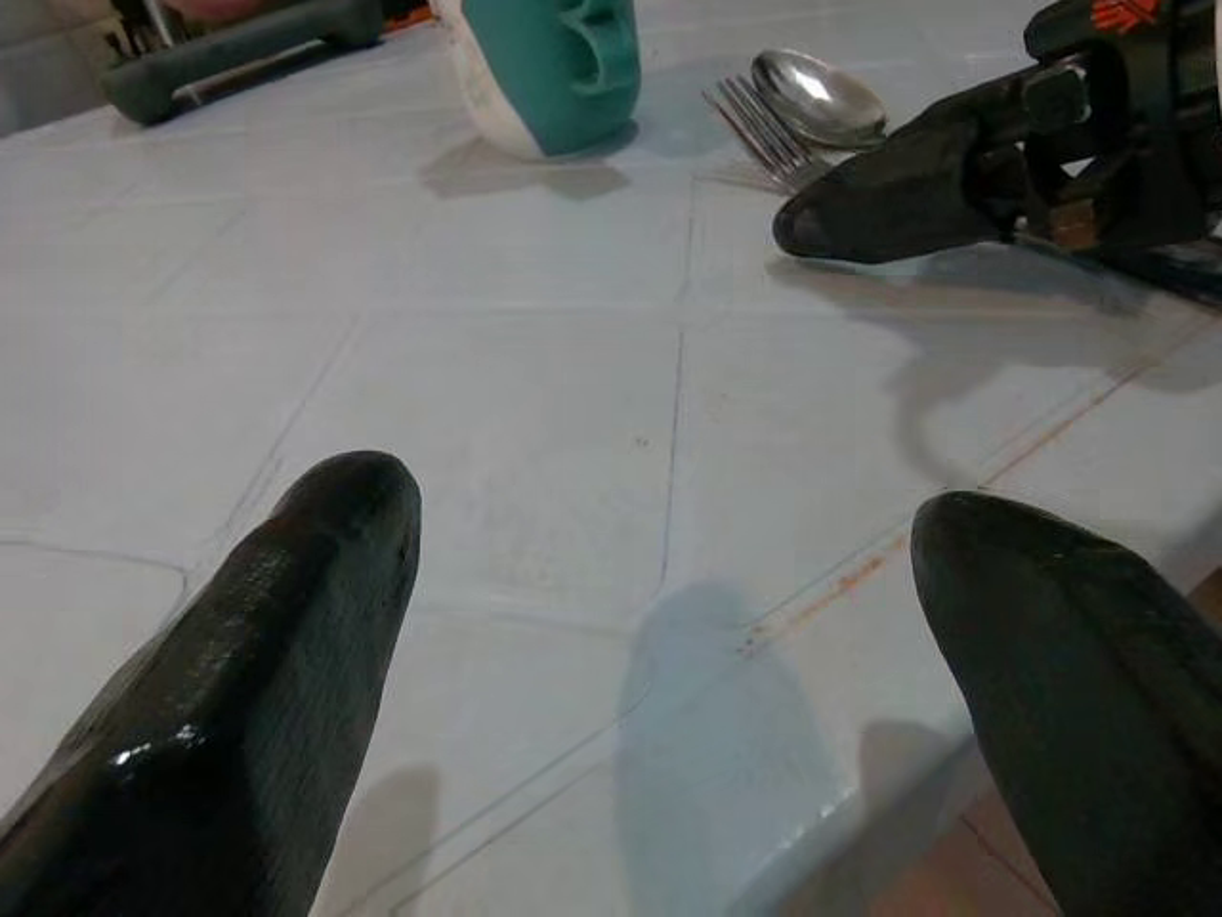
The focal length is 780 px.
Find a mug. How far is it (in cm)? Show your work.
Pixel: (545, 69)
Edge pixels: (459, 80), (640, 80)
Size in pixels = 640 - 459 = 181 px
Physical size ≈ 7.5 cm
Distance = focal length × physical size / size in pixels = 780 × 7.5 / 181 = 32.3 cm
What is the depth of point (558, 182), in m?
0.320
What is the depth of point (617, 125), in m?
0.327
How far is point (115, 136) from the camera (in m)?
0.581
